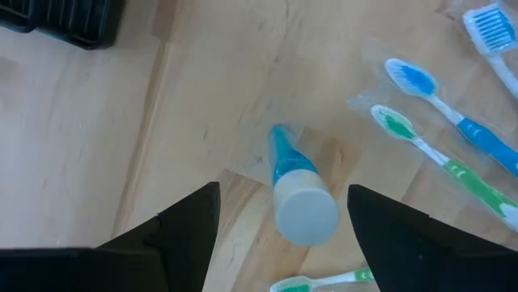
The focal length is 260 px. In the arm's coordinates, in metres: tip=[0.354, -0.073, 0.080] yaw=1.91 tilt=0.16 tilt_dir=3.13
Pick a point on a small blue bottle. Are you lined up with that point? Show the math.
Small blue bottle: at (295, 193)
Where the gripper would land: (285, 193)
Error right in the picture ≈ 0.001 m
Error up in the picture ≈ 0.007 m
Picture right, in the arm's axes = (cos(yaw), sin(yaw)) = (cos(1.91), sin(1.91)) = (-0.333, 0.943)
Picture up, in the arm's axes = (-sin(yaw), cos(yaw)) = (-0.943, -0.333)
Move = error right × picture right + error up × picture up = 0.001 × (-0.333, 0.943) + 0.007 × (-0.943, -0.333) = (-0.007, -0.001) m
Target = tip + move = (0.354, -0.073) + (-0.007, -0.001) = (0.347, -0.074) m
Length of the move = √((-0.007)² + (-0.001)²) = 0.007 m
Lined up (within 0.02 m)? 0.007 < 0.02, so yes
